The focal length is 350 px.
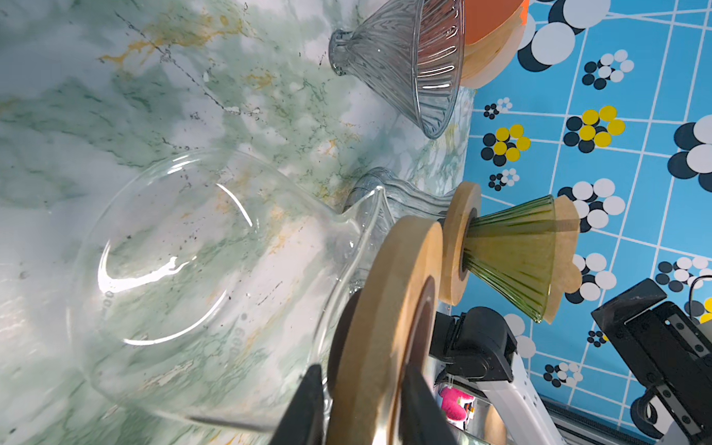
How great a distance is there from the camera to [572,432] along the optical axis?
75.5 centimetres

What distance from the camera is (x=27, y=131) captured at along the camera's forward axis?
0.118 meters

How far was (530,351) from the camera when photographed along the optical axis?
795 mm

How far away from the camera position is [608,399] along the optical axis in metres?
0.736

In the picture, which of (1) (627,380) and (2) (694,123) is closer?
(2) (694,123)

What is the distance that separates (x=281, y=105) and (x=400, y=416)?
0.183 m

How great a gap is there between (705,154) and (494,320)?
19.26 inches

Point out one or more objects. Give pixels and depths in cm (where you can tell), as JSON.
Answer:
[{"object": "green ribbed dripper", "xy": [512, 256], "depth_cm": 26.0}, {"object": "clear carafe", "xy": [192, 281]}]

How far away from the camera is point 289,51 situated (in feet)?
0.708

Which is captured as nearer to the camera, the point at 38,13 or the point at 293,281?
the point at 38,13

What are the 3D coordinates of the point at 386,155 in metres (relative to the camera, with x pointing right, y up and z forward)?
(0.035, 0.072, 0.381)

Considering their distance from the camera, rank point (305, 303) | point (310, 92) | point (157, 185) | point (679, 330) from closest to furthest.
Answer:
point (157, 185), point (310, 92), point (305, 303), point (679, 330)

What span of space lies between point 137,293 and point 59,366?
0.115ft

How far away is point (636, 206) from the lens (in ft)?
2.147

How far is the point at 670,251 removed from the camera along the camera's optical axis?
0.642 metres

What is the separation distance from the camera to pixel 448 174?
0.638 m

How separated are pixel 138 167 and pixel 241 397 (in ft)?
0.549

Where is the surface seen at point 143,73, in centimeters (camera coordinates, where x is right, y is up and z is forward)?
(-9.1, 6.1, 14.4)
